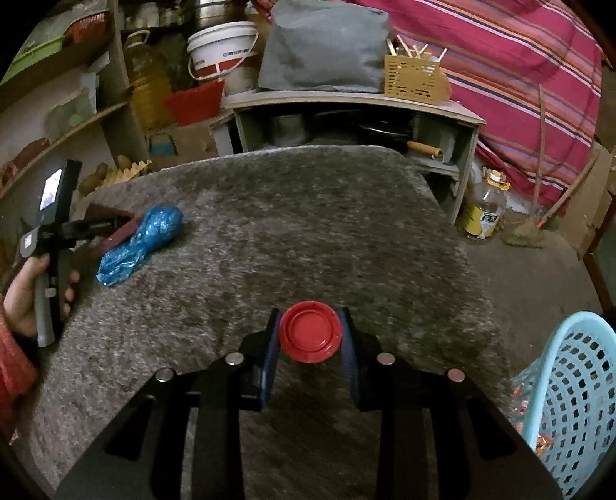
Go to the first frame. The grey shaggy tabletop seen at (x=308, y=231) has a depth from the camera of 0.23 m.
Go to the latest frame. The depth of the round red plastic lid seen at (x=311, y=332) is 0.11 m.
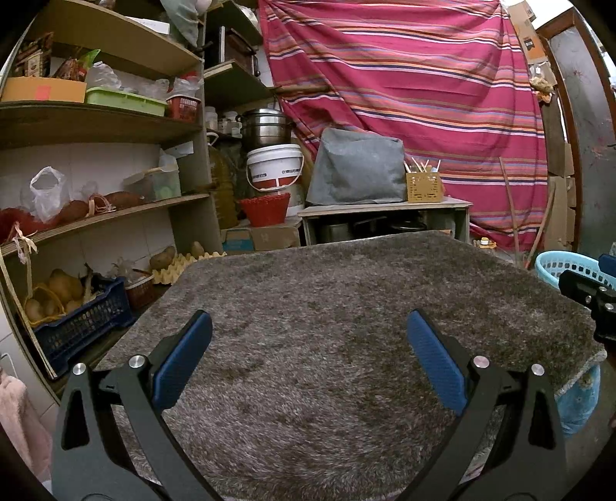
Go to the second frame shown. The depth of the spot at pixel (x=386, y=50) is 0.98 m.
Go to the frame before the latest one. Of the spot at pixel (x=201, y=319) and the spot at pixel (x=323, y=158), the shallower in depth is the spot at pixel (x=201, y=319).
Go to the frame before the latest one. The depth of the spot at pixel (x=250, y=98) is 0.65 m.
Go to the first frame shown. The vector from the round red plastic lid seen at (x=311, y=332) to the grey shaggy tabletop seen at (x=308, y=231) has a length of 0.14 m.
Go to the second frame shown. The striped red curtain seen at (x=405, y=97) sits 1.10 m from the camera.
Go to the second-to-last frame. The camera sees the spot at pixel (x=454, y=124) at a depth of 0.52 m.
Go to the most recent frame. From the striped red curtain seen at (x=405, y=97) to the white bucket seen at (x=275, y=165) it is 0.86 m.
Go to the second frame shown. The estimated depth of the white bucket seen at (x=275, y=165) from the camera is 1.13 m.
